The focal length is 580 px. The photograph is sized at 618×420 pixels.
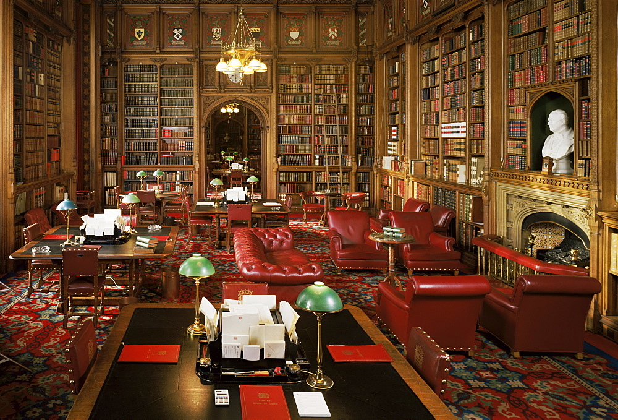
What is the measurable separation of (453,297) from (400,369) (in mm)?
2203

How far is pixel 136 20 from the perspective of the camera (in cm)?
1577

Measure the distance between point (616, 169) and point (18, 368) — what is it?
651 cm

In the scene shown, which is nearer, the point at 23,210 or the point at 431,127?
the point at 23,210

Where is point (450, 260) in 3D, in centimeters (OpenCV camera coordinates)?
(223, 79, 916)

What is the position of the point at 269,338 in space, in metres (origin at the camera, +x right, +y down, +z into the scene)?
(-0.24, 0.79, 3.57)

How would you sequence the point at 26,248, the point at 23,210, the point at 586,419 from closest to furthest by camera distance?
the point at 586,419 → the point at 26,248 → the point at 23,210

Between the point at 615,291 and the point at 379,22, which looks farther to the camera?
the point at 379,22

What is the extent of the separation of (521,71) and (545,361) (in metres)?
4.50

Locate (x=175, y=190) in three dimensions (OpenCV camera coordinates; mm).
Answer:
(-3650, -523, 15922)

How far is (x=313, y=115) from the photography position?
53.4ft

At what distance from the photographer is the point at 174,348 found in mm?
3816

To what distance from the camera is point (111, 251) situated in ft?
23.8

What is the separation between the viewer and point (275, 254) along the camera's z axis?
8648 millimetres

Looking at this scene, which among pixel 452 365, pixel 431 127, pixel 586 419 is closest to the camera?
pixel 586 419

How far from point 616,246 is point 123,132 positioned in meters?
13.1

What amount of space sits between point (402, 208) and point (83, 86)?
8476mm

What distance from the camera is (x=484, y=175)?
9.27 m

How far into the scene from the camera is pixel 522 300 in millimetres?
5648

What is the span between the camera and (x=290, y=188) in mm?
16500

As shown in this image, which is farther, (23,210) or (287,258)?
(23,210)

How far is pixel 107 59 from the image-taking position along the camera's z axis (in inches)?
616

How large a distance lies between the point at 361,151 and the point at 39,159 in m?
8.50
